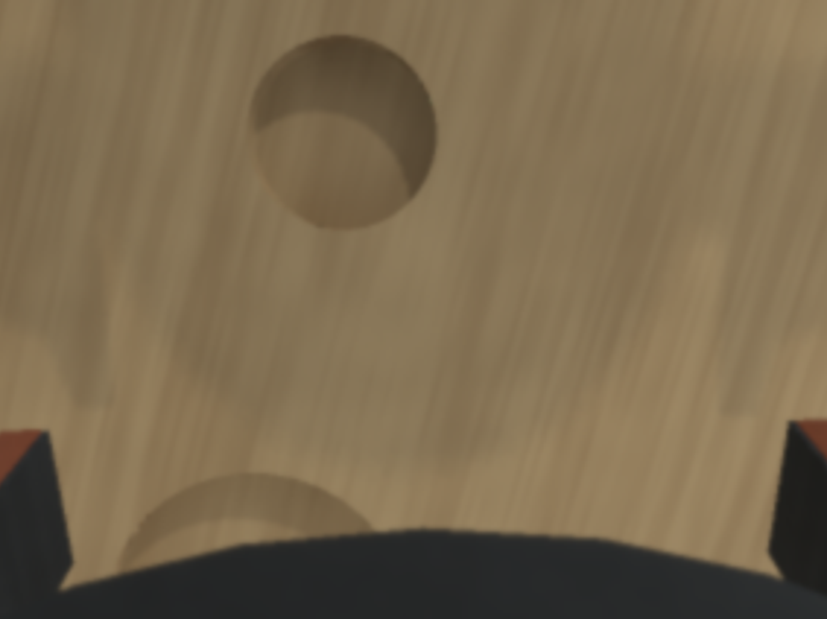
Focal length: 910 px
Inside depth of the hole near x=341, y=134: 0.6 centimetres
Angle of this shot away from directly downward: 6°
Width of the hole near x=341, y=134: 2.8 centimetres
